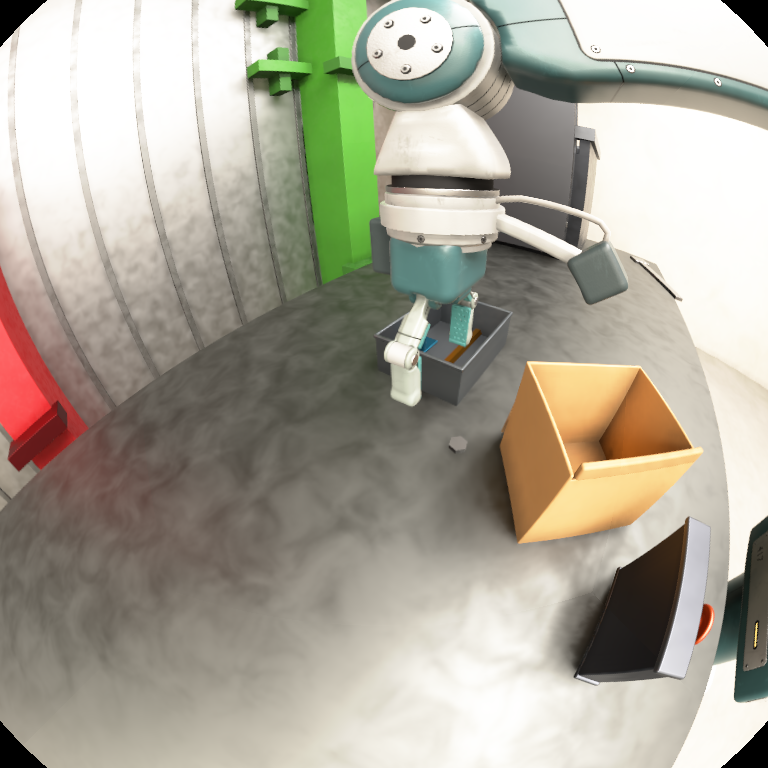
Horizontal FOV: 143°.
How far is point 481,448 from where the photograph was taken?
33.1 centimetres

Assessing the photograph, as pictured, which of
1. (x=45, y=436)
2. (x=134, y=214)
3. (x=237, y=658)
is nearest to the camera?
(x=237, y=658)

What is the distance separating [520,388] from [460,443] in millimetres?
98

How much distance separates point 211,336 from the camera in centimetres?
125.0

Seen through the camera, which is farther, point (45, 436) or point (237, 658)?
point (45, 436)

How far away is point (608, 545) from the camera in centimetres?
22.0

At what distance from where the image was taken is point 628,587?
0.16 m

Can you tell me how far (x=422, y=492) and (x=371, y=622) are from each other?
138 millimetres

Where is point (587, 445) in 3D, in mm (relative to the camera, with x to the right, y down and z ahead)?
(248, 75, 313)

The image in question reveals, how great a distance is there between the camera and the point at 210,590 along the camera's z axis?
0.21 meters

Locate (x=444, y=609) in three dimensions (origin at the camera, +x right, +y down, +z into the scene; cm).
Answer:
(5.0, 18.6, 20.3)

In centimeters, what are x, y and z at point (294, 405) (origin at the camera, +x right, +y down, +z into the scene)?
(-12.0, 2.9, 40.0)

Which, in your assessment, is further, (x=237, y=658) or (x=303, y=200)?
(x=303, y=200)

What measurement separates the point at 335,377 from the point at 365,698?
390 millimetres

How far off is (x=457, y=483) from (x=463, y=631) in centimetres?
15.0

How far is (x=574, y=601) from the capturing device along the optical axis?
7.37 inches

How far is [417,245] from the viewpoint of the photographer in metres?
0.14

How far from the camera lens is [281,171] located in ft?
3.77

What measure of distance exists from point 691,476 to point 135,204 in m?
1.61

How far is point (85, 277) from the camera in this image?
68.5cm

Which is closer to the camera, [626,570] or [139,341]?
[626,570]

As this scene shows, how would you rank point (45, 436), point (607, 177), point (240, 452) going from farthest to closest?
point (607, 177) > point (45, 436) > point (240, 452)

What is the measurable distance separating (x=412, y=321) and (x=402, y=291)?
0.02 metres
